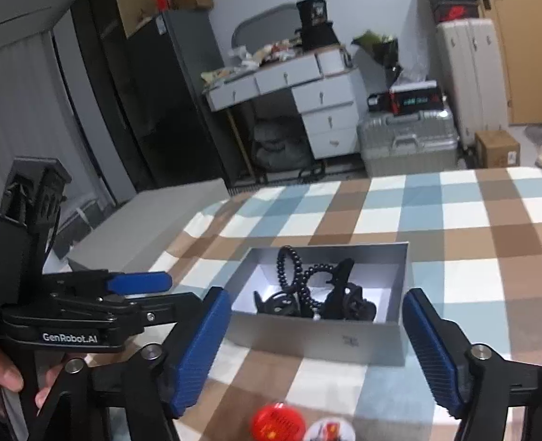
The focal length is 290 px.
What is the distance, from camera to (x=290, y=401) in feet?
0.734

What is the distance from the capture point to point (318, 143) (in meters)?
1.689

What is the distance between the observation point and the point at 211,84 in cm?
179.5

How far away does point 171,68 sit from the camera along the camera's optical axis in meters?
1.759

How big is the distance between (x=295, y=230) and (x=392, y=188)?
18.2 centimetres

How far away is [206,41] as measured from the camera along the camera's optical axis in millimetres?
1899

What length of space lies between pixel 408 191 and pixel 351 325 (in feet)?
1.044

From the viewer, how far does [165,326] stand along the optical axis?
373 millimetres

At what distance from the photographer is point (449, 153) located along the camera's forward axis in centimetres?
113.7

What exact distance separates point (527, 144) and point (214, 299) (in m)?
1.854

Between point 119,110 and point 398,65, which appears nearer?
point 398,65

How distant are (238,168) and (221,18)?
1.218m

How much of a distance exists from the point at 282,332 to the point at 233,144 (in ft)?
6.588

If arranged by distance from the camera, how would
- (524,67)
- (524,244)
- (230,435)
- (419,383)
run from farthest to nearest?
(524,67)
(524,244)
(230,435)
(419,383)

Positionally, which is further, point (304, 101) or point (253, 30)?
point (253, 30)

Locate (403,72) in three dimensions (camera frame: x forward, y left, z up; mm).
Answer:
(1336, -700, 820)

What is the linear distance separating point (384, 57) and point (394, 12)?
375 millimetres

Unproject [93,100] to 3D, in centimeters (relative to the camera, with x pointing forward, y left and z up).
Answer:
(237.9, 183.9, 116.3)

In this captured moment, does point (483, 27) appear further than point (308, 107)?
No

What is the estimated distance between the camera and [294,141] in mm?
1899

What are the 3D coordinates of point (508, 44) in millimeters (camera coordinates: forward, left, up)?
(1131, -1444, 1133)

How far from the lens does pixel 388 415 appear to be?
17.8 centimetres

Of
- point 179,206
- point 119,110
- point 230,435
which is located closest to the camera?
point 230,435
